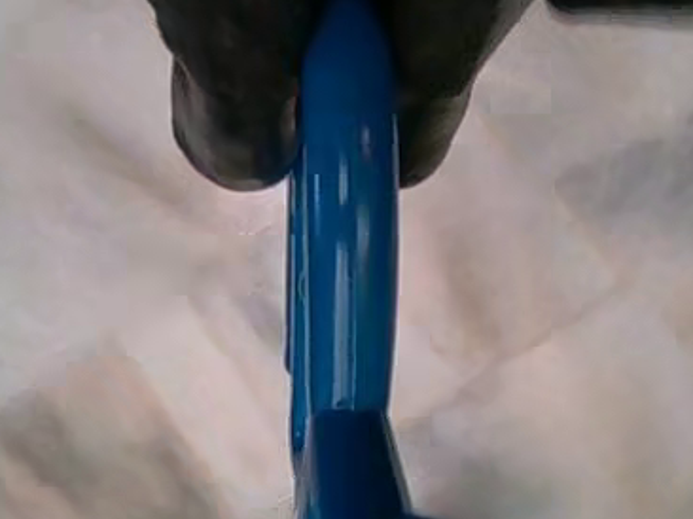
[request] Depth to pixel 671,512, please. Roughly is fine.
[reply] ~877 mm
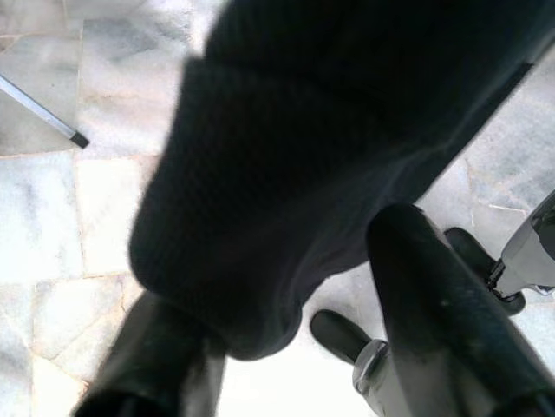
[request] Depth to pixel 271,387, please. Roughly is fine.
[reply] ~645 mm
